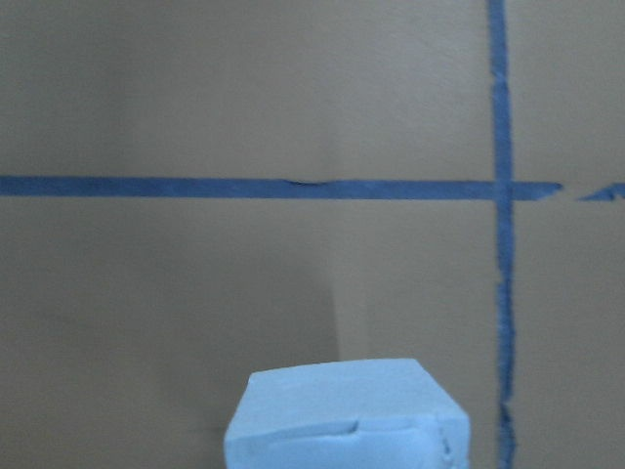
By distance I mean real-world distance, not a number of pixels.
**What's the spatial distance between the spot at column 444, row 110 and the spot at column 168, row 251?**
~15.8 cm.

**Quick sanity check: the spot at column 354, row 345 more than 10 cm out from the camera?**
Yes.

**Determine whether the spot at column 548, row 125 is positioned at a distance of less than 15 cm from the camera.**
No.

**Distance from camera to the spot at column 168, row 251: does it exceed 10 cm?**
Yes.

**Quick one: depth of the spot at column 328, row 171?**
~23.0 cm.

